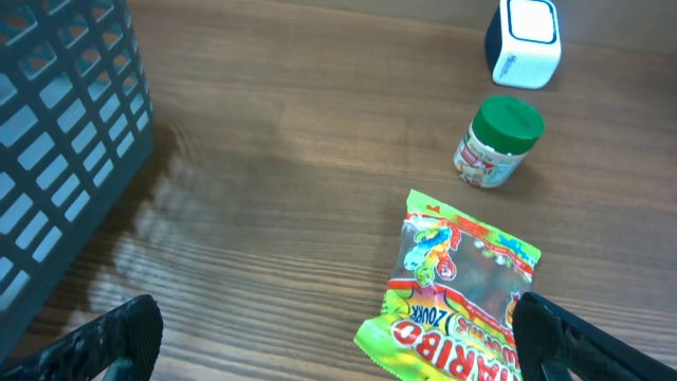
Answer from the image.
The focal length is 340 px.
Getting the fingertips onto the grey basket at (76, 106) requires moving 7.6 inches left, 0.7 inches up and 7.2 inches forward.
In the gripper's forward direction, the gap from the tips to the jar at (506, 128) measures 10.3 inches.
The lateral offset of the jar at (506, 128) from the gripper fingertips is 6.5 inches right.
